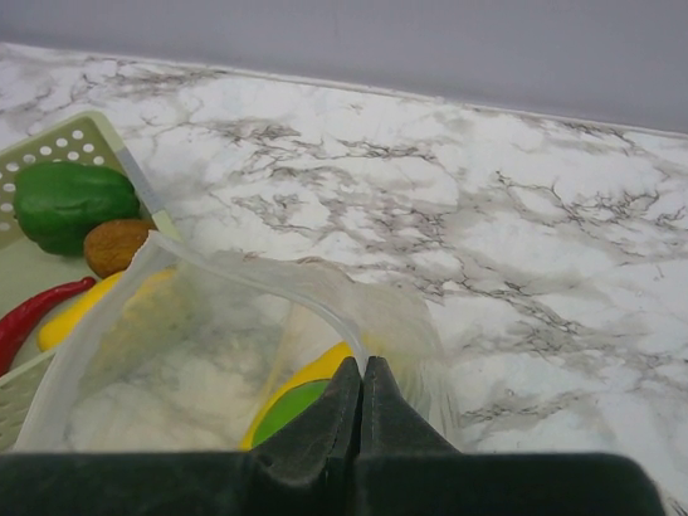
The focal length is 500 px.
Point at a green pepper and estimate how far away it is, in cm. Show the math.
Location: (63, 198)
Edges: (76, 164), (76, 254)
Size in pixels = 254 - 164 = 90 px
True size ≈ 7.9 cm
Depth = focal length · true size / size in pixels = 500 · 7.9 / 90 = 43.9 cm
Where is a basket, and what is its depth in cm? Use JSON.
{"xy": [19, 271], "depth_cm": 45.3}
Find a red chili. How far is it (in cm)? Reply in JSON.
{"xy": [1, 342], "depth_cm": 39.6}
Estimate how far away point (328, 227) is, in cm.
45.8
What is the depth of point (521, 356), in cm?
39.3
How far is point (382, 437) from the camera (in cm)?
8.7
